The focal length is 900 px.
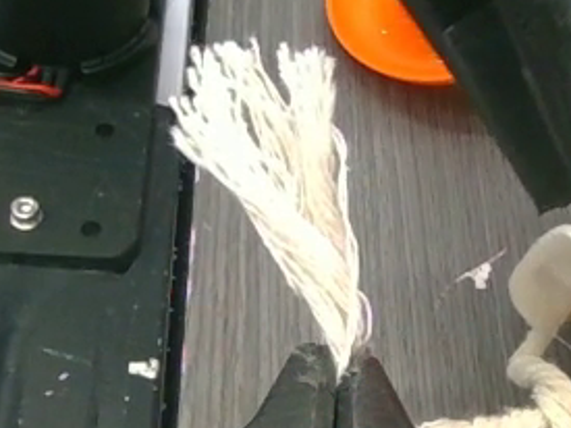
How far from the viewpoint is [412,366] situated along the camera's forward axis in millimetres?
286

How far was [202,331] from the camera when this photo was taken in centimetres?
28.7

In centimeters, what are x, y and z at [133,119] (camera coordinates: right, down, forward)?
(-5.2, -3.2, 32.0)

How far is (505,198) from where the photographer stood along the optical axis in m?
0.328

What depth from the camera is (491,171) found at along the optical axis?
334mm

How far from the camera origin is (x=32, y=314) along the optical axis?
0.284 meters

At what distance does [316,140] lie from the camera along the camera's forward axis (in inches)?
5.03

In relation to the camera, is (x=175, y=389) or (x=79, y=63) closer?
(x=175, y=389)

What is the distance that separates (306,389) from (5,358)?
17.8cm

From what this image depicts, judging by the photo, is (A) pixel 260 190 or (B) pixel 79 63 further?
(B) pixel 79 63

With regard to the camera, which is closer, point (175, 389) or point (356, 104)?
point (175, 389)

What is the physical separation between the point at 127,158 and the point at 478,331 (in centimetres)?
13.2

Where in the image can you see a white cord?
(285, 173)

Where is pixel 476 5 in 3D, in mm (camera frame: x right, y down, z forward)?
(44, -48, 207)

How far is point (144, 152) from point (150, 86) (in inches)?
1.18

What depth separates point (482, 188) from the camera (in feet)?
1.080

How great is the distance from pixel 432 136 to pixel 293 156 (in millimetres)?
221

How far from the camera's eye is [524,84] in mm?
219
